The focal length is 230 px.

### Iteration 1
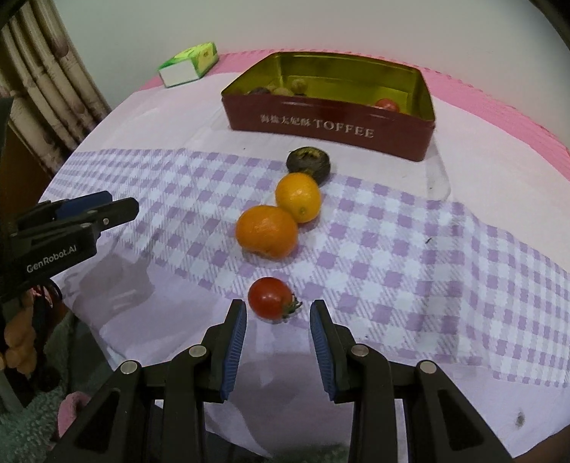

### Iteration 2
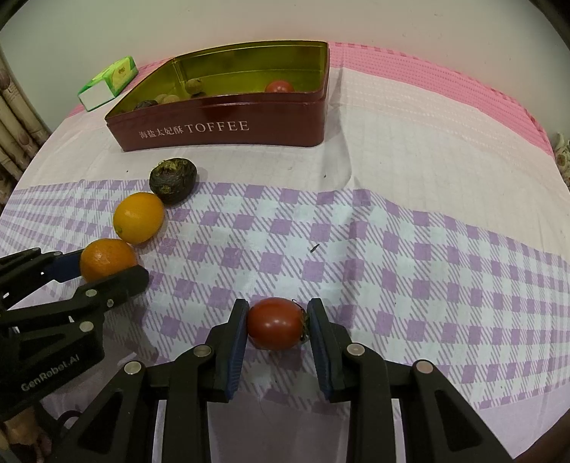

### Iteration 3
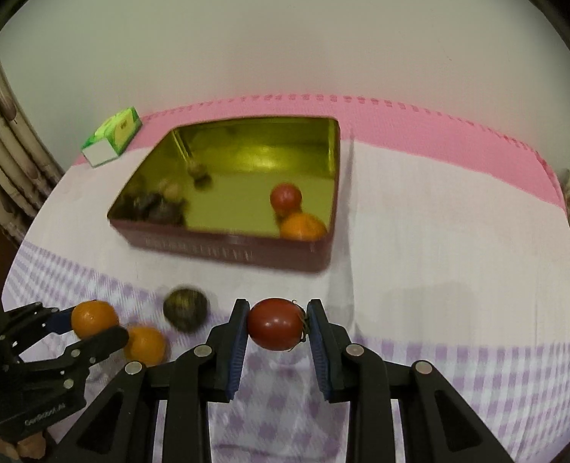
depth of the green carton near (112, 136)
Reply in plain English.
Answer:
The estimated depth of the green carton near (112, 136) from the camera is 35.5 centimeters.
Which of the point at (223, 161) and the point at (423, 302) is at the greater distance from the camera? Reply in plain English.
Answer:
Seen from the camera, of the point at (223, 161) and the point at (423, 302) the further one is the point at (223, 161).
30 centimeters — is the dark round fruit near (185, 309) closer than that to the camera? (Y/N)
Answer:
Y.
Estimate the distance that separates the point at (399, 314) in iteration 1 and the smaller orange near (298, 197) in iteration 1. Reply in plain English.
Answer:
The direct distance between the point at (399, 314) in iteration 1 and the smaller orange near (298, 197) in iteration 1 works out to 11.0 centimeters.
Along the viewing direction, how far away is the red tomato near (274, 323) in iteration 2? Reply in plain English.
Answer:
The depth of the red tomato near (274, 323) in iteration 2 is 10.2 centimeters.
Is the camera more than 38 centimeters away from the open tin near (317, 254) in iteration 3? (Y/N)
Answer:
N.
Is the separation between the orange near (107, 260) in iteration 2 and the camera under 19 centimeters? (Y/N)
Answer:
Y.
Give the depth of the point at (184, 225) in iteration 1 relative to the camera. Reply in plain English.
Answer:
Measured from the camera, the point at (184, 225) in iteration 1 is 20.3 centimeters away.
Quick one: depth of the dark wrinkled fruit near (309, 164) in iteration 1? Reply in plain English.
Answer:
The photo places the dark wrinkled fruit near (309, 164) in iteration 1 at a depth of 19.2 centimeters.
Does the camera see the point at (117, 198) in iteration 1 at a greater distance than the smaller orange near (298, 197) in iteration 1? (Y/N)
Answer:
Y.
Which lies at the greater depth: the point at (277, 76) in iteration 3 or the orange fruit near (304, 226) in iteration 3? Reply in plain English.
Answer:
In terms of distance to the camera, between the point at (277, 76) in iteration 3 and the orange fruit near (304, 226) in iteration 3 the larger belongs to the point at (277, 76) in iteration 3.
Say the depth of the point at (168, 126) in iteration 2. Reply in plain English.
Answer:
The depth at the point at (168, 126) in iteration 2 is 18.6 centimeters.
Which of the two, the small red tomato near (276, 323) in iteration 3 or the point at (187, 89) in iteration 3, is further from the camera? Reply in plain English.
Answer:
As for the small red tomato near (276, 323) in iteration 3 and the point at (187, 89) in iteration 3, the farther away is the point at (187, 89) in iteration 3.
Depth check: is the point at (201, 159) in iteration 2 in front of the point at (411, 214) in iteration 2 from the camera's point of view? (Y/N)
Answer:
N.
